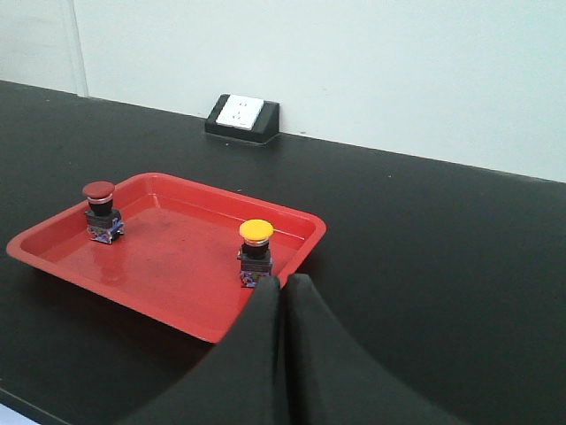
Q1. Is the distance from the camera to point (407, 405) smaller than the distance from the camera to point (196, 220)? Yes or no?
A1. Yes.

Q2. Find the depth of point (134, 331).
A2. 0.453 meters.

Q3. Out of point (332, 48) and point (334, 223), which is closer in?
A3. Point (334, 223).

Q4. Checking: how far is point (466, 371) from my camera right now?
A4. 0.427 meters.

